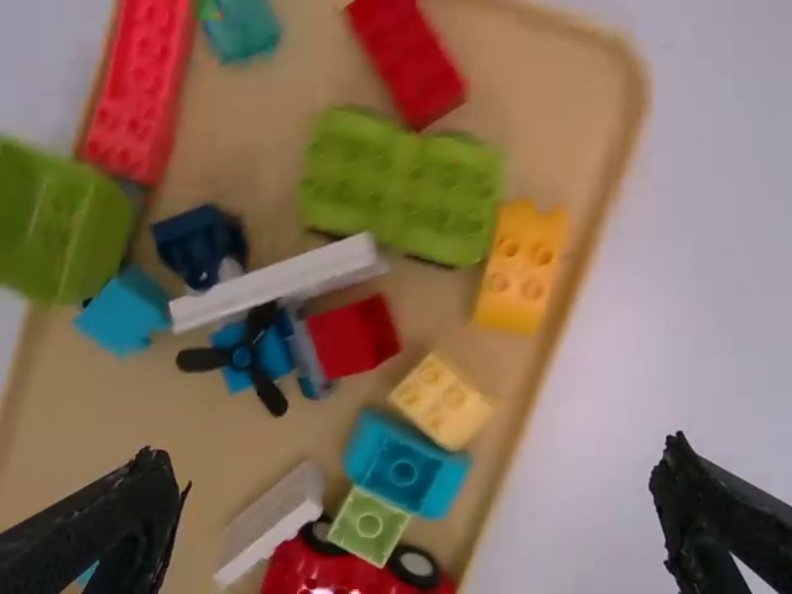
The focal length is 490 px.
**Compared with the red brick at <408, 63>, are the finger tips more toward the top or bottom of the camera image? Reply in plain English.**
The finger tips are nearer the bottom of the camera image than the red brick at <408, 63>.

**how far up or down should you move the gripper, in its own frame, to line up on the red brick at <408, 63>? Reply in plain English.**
You need 74 mm up.

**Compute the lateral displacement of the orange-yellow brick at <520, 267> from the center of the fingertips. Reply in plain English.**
Approximately 54 mm to the right.

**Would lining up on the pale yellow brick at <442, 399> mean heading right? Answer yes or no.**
yes

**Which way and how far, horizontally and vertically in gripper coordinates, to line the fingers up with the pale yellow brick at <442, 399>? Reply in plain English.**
Move 17 mm to the right and 76 mm down.

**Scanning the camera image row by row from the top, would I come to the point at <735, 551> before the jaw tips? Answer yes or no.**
No.

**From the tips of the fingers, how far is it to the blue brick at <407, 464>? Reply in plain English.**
155 mm in a straight line.

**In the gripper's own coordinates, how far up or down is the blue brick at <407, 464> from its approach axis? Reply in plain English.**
For the arm to point straight at the blue brick at <407, 464>, its up/down shift in the gripper's own frame is 108 mm down.

